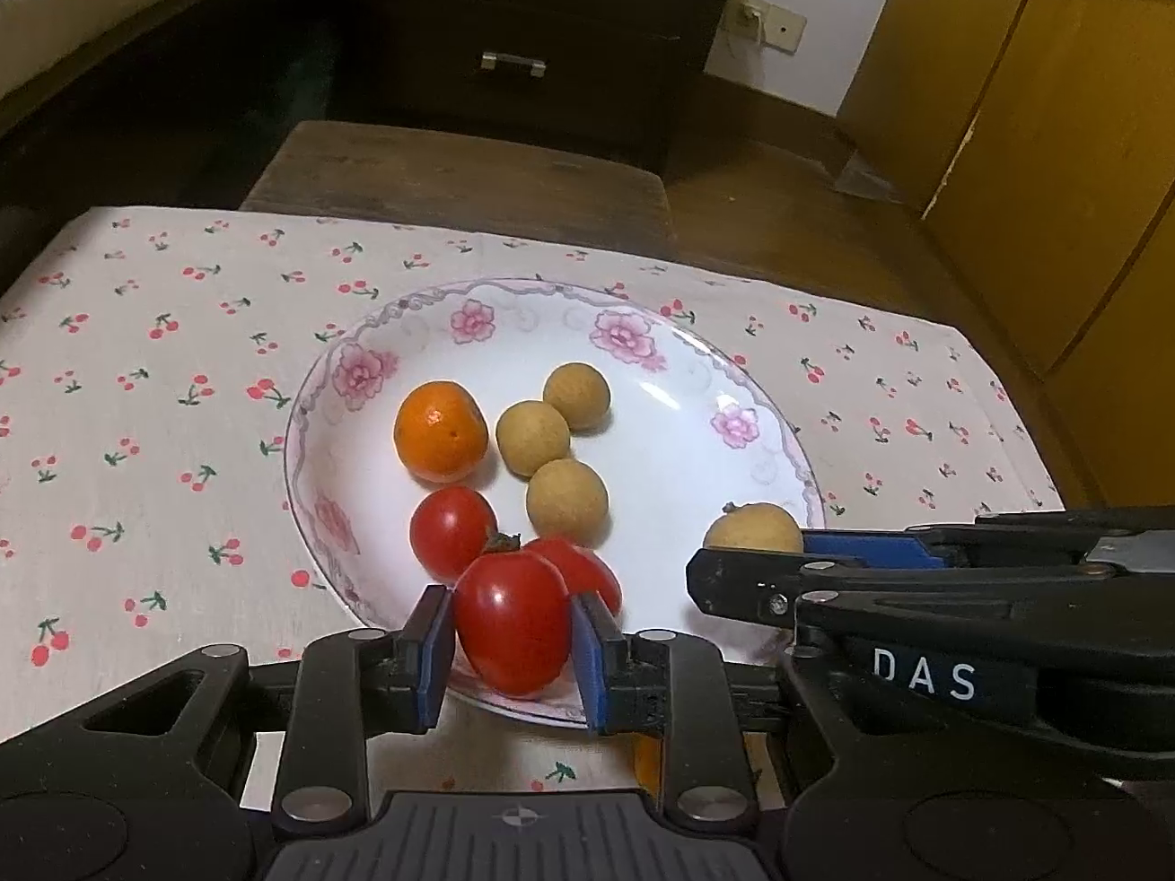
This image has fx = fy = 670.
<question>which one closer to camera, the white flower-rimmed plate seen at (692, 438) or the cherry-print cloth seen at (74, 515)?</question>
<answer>The cherry-print cloth sits closer.</answer>
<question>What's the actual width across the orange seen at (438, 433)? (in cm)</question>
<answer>Somewhere near 3.1 centimeters.</answer>
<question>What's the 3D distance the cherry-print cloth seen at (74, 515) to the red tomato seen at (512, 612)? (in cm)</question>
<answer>Close to 16.5 centimeters.</answer>
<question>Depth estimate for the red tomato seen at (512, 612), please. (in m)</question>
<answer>It's roughly 0.143 meters from the lens.</answer>
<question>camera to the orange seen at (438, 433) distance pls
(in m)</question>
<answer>Roughly 0.216 meters.</answer>
